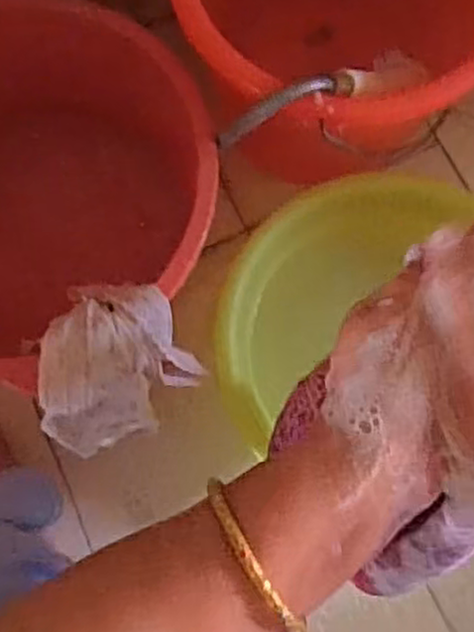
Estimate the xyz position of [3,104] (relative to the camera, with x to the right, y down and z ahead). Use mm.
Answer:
(-282, -255, 844)

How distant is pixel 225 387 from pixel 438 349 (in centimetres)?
42.6

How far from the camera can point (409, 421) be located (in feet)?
0.945

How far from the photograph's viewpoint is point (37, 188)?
931 mm

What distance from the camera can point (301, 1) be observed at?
79.0 cm

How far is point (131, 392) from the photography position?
605 mm

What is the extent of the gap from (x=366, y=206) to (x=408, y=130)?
92mm

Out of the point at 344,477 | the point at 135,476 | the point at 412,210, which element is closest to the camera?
the point at 344,477

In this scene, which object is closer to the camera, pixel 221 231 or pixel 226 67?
pixel 226 67

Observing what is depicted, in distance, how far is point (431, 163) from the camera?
86.2cm

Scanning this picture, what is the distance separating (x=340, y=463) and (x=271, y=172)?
1.930ft

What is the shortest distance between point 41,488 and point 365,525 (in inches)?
14.15

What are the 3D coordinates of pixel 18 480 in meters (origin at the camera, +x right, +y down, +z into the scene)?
(-0.168, 0.125, 0.561)

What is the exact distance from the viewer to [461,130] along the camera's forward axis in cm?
86.6

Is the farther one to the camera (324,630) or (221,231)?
(221,231)

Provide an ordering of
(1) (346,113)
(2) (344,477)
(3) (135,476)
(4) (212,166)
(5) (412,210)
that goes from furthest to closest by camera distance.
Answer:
(3) (135,476) > (5) (412,210) > (4) (212,166) > (1) (346,113) > (2) (344,477)

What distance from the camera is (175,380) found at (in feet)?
2.211

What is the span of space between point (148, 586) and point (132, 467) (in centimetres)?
54.2

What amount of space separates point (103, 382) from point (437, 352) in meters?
0.347

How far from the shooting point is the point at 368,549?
0.292 metres

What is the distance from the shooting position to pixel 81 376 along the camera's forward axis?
576 mm

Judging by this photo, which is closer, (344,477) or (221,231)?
(344,477)

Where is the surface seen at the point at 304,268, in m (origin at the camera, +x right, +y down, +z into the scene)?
(0.078, -0.055, 0.824)
